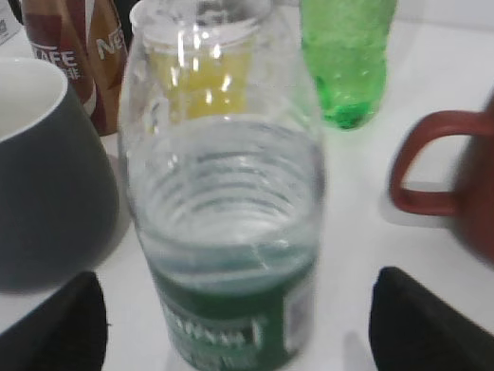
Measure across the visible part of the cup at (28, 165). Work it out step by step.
Actual span ≈ 9.8 cm
Endpoints: (28, 59), (28, 287)
Span in the image = 287 − 59 = 228 px
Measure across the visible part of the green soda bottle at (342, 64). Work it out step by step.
Actual span ≈ 4.5 cm
Endpoints: (307, 64), (386, 64)
Span in the image = 386 − 307 = 79 px
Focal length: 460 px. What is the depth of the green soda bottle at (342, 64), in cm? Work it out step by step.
Distance from the camera = focal length × actual span / span in the image = 460 × 4.5 / 79 = 26.2 cm
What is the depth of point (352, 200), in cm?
23.9
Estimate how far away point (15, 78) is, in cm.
20.7
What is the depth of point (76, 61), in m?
0.268
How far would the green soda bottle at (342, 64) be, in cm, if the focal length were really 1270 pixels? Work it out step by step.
Distance from the camera = focal length × actual span / span in the image = 1270 × 4.5 / 79 = 72.3 cm
